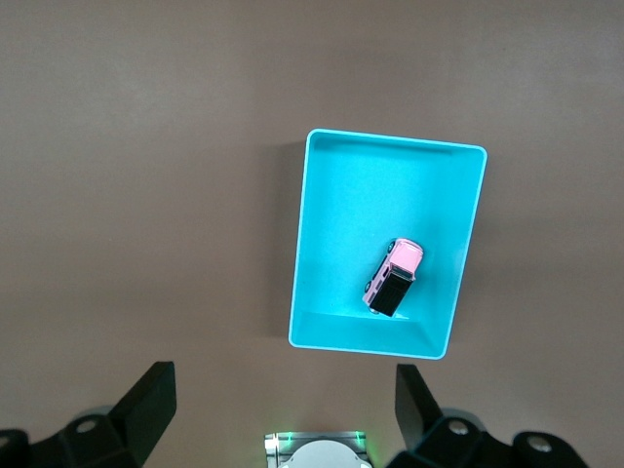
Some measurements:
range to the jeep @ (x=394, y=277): 590 mm
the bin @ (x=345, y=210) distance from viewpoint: 615 mm
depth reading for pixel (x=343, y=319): 657 mm
